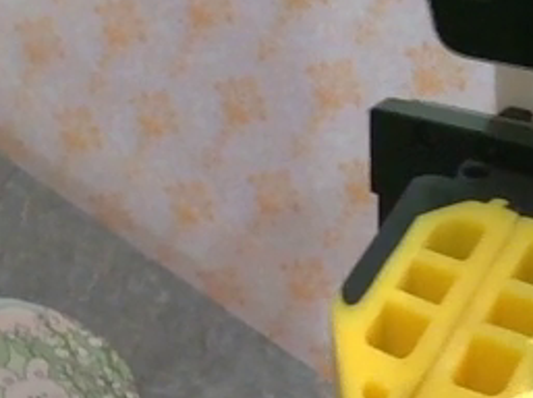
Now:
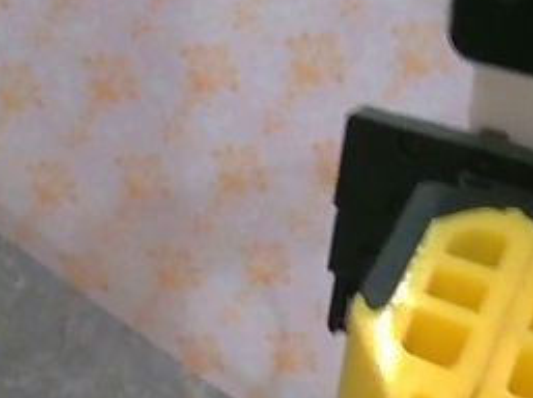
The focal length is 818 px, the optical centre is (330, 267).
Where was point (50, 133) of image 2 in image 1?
[187, 156]
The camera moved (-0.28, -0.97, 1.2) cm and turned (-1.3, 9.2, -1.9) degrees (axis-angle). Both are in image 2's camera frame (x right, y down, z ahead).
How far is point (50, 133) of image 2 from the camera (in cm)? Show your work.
Same point in image 1: (187, 156)
Lens distortion: small
Corrected for the turn = (187, 156) rotated by (1.3, -9.2, 1.9) degrees = (50, 125)
Shift in y = 125 − 133 = -8 px, too small to triangulate
Estimated depth ≈ 77.3 cm
